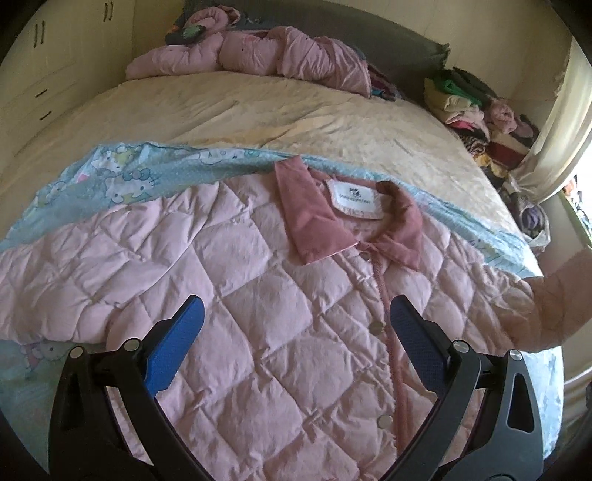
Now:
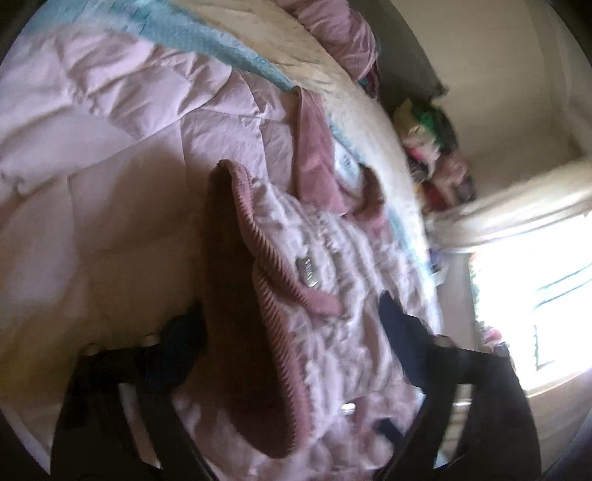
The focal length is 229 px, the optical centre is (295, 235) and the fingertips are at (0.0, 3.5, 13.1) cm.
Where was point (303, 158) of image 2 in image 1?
[293, 221]
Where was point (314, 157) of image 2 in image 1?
[303, 214]
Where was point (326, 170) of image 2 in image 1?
[321, 217]
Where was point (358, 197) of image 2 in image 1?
[382, 217]
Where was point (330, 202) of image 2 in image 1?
[332, 243]
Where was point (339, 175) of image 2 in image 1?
[350, 209]
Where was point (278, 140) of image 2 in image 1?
[267, 219]
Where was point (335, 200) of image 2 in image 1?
[340, 238]
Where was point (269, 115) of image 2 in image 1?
[255, 203]
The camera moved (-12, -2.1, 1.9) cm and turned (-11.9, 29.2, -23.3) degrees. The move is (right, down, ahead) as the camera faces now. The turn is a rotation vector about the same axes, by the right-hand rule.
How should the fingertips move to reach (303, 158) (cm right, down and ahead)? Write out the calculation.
Same point in image 1: (293, 221)
Lens distortion: small
Corrected for the turn = (293, 221) rotated by (11.9, -29.2, 23.3) degrees = (184, 140)
Shift in x = 184 - 303 = -119 px
Pixels from centre = 184 - 295 = -111 px
Depth = (focal length * move right - pixels from centre * move ahead) / shift = (229 * (-12) - (-111) * 1.9) / (-119) = (-2748 - (-210.9)) / (-119) = -2537.1 / (-119) = 21.3 cm
Right of the camera ≈ 0.8 cm
Down from the camera ≈ -7.5 cm
Offset = (right, down, depth) - fingertips = (0.8, -7.5, 21.3) - (0.0, 3.5, 13.1) = (0.8, -11.0, 8.2) cm
Would closing now pinch that exact spot? no
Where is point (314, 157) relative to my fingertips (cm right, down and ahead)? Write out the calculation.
Same point in image 1: (303, 214)
Lens distortion: small
Corrected for the turn = (303, 214) rotated by (11.9, -29.2, 23.3) degrees = (199, 139)
Shift in x = 199 - 314 = -115 px
Pixels from centre = 199 - 295 = -96 px
Depth = (focal length * move right - pixels from centre * move ahead) / shift = (229 * (-12) - (-96) * 1.9) / (-115) = (-2748 - (-182.4)) / (-115) = -2565.6 / (-115) = 22.3 cm
Right of the camera ≈ 1.9 cm
Down from the camera ≈ -8.0 cm
Offset = (right, down, depth) - fingertips = (1.9, -8.0, 22.3) - (0.0, 3.5, 13.1) = (1.9, -11.5, 9.2) cm
Would closing now pinch that exact spot? no
